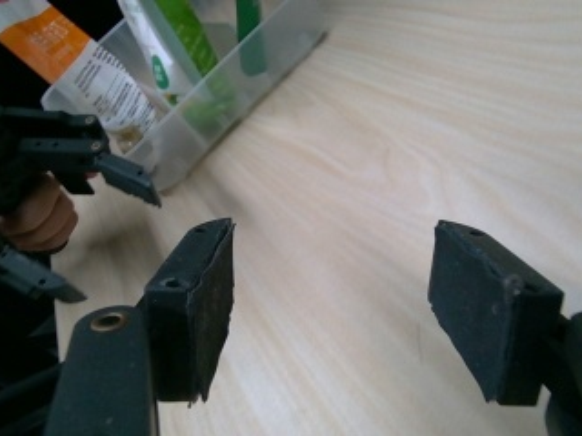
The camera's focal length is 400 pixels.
Query: From where this photo was taken, how far away is the bin @ (210, 100)? Roughly is fine.
Result: Looks like 311 millimetres.
Query: Range to the spot at (108, 384)? Roughly is fine.
Result: The spot at (108, 384) sits about 53 millimetres away.
Query: Camera-wise, the spot at (402, 413) or the spot at (379, 60), which is closer?
Result: The spot at (402, 413) sits closer.
Query: need distance the bin @ (210, 100) to the spot at (290, 304)
Roughly is fine.
Result: Around 185 millimetres, point to point.
Query: What's the distance from my viewpoint to the spot at (166, 226)? Roughly is fine.
Result: I'd say 307 millimetres.
Query: Compute the norm of the vector from the spot at (108, 384) to the spot at (550, 206). Roughly is fine.
Result: Close to 176 millimetres.
Query: In three-dimensional space, how far apart are the spot at (166, 226) and the spot at (530, 77)? Roughly is fine.
Result: My estimate is 259 millimetres.
